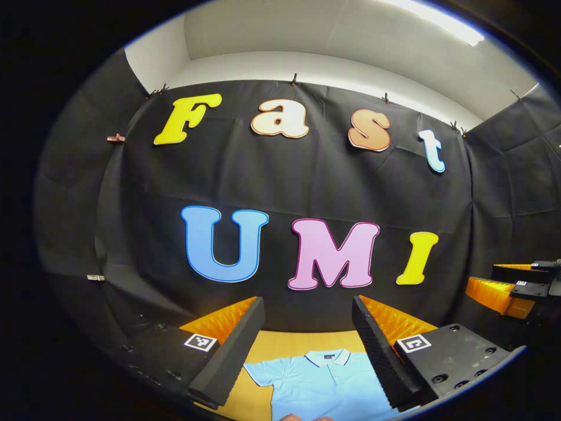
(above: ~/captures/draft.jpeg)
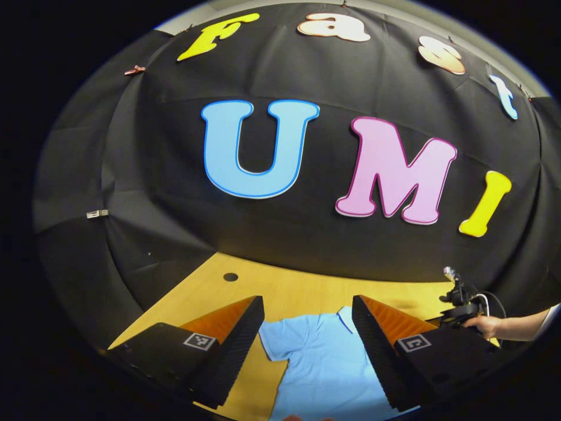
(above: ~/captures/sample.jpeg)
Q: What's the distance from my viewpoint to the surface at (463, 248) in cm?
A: 42.6 cm
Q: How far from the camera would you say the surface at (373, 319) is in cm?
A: 8.7 cm
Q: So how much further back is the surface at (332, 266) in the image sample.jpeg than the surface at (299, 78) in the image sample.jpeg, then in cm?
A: 22.3 cm
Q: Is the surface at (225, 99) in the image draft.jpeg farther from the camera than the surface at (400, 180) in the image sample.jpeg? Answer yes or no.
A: yes
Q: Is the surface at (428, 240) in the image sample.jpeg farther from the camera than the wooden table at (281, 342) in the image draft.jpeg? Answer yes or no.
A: no
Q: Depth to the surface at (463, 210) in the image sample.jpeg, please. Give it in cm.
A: 38.4 cm
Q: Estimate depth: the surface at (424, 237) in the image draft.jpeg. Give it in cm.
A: 63.4 cm
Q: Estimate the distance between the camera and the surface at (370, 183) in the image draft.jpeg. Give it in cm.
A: 67.3 cm
